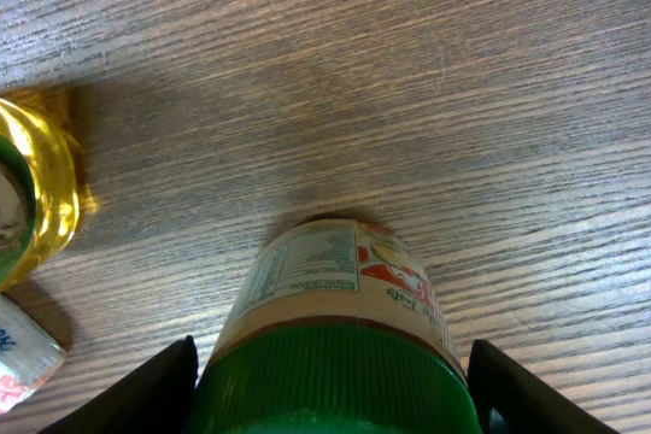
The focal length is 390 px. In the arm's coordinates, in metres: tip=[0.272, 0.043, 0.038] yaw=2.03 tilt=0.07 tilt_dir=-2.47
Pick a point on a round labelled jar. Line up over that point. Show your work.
Round labelled jar: at (333, 362)
Going straight down, the gripper lands at: (334, 260)
Error right in the image: about 0.000 m
Error up in the image: about 0.019 m (measured parallel to the ground, though from here the point appears below the landing spot)
Image right, in the arm's axes = (cos(yaw), sin(yaw)) = (cos(2.03), sin(2.03)) = (-0.443, 0.896)
Image up, in the arm's axes = (-sin(yaw), cos(yaw)) = (-0.896, -0.443)
Move = error right * image right + error up * image up = 0.000 * (-0.443, 0.896) + 0.019 * (-0.896, -0.443) = (-0.017, -0.008) m
New position = tip + move = (0.272, 0.043) + (-0.017, -0.008) = (0.255, 0.035) m
Distance to move = sqrt((-0.017)^2 + (-0.008)^2) = 0.019 m
Already lined up (within 0.02 m)? 0.019 < 0.02, so yes
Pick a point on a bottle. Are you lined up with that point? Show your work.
Bottle: at (15, 212)
Going straight down, the gripper lands at: (334, 260)
Error right in the image: about -0.091 m
Error up in the image: about 0.028 m
Image right, in the arm's axes = (cos(yaw), sin(yaw)) = (cos(2.03), sin(2.03)) = (-0.443, 0.896)
Image up, in the arm's axes = (-sin(yaw), cos(yaw)) = (-0.896, -0.443)
Move = error right * image right + error up * image up = -0.091 * (-0.443, 0.896) + 0.028 * (-0.896, -0.443) = (0.015, -0.094) m
New position = tip + move = (0.272, 0.043) + (0.015, -0.094) = (0.287, -0.051) m
Distance to move = sqrt(0.015^2 + (-0.094)^2) = 0.095 m
Lined up (within 0.02 m)? 0.095 >= 0.02, so no
